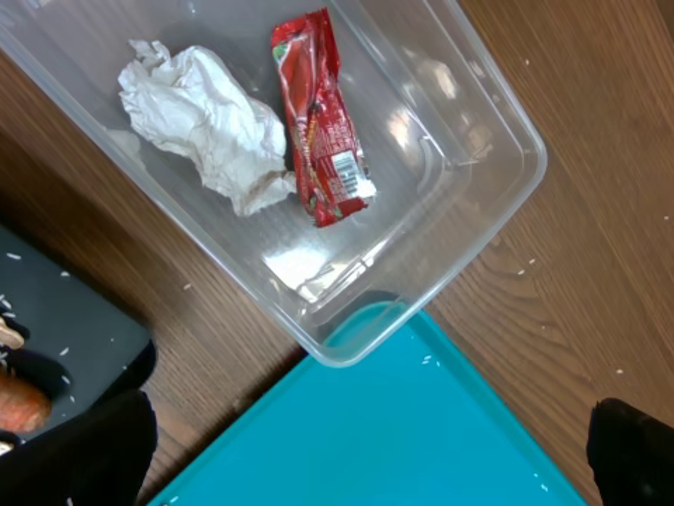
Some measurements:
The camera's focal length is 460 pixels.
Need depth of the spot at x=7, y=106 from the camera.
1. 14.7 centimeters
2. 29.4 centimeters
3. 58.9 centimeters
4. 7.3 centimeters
2
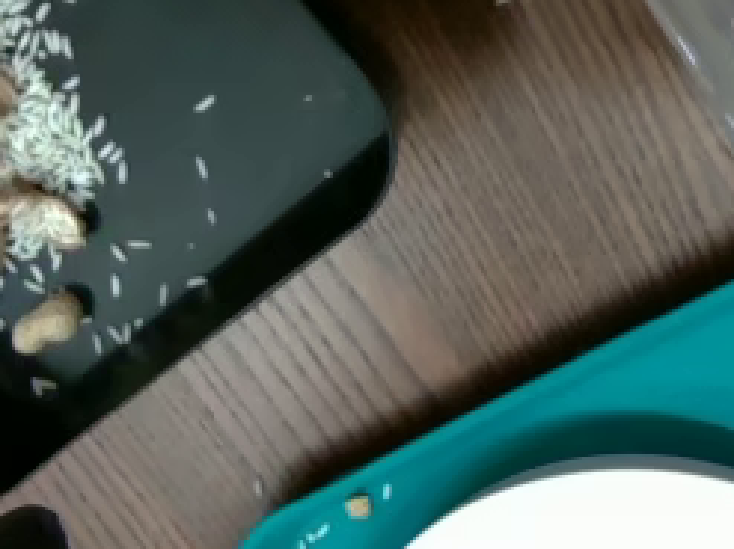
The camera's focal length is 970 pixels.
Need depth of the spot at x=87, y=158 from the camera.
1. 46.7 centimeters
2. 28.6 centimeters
2
